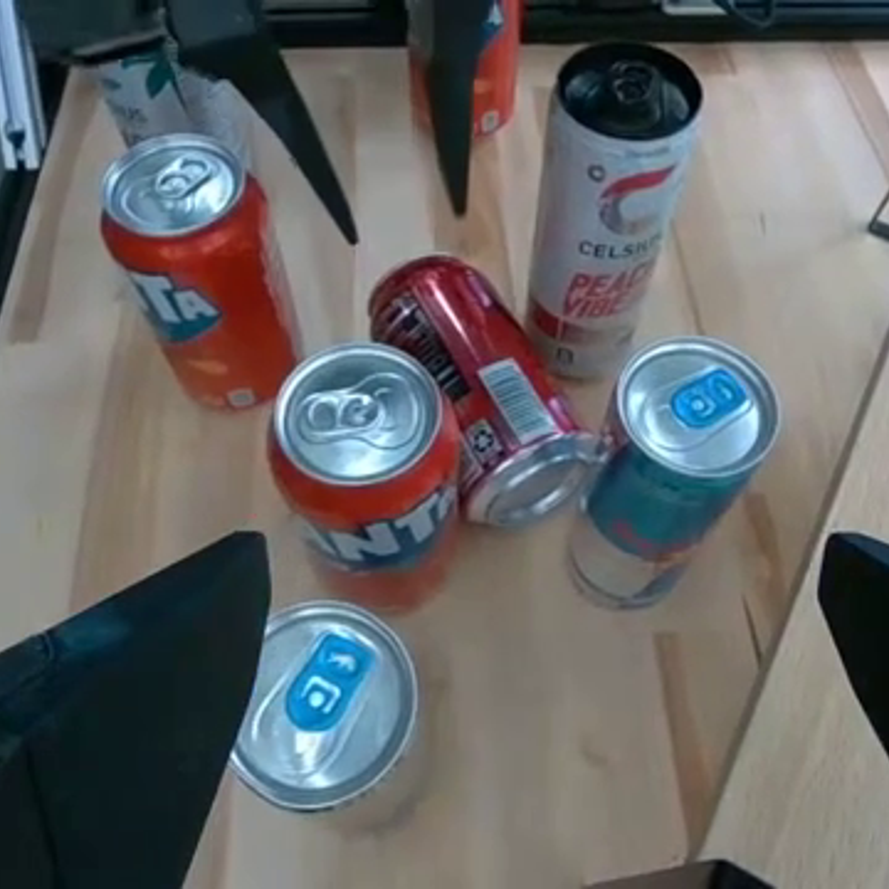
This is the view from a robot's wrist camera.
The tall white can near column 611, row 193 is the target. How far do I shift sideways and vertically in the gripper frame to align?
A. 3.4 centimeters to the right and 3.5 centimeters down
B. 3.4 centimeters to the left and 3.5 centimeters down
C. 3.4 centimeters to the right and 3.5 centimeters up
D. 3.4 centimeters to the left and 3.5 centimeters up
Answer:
C. 3.4 centimeters to the right and 3.5 centimeters up
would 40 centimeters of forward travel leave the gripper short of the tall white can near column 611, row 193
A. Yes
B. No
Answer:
B. No
